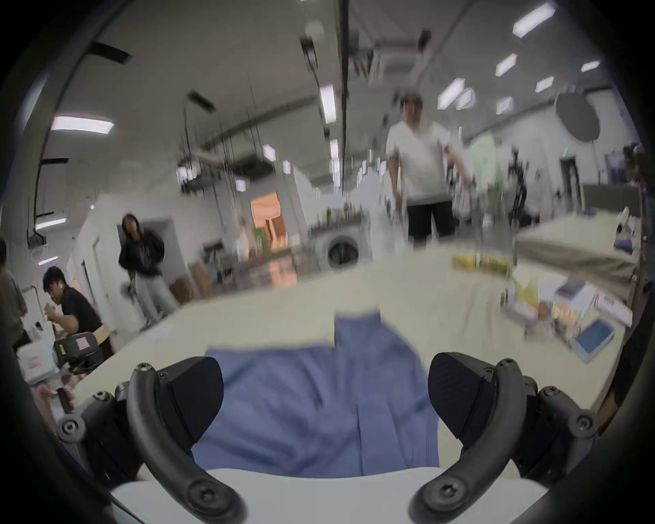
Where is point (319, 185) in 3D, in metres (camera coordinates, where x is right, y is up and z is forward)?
(-0.382, 3.424, 8.186)

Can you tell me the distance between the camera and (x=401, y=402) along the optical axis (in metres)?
0.258

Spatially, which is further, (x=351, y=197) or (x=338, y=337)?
(x=351, y=197)

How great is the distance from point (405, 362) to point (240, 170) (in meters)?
6.654

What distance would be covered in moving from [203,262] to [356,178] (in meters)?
6.847

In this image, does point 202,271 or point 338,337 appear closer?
point 338,337

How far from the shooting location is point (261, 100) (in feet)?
14.732

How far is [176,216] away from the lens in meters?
4.526

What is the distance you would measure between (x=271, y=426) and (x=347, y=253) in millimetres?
2023

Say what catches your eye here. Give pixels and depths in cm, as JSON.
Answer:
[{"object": "shirt", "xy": [319, 396], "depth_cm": 32.1}]

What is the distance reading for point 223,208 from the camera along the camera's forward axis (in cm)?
621.2

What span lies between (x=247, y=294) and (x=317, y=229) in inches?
45.87

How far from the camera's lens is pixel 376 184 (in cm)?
782.9

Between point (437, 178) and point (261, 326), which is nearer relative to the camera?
point (261, 326)

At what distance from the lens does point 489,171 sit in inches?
137.18

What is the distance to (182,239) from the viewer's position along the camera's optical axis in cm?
466.9

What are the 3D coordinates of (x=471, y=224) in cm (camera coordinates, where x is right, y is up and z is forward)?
(359.1, 94.8, 395.1)

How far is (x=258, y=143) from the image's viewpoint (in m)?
7.191
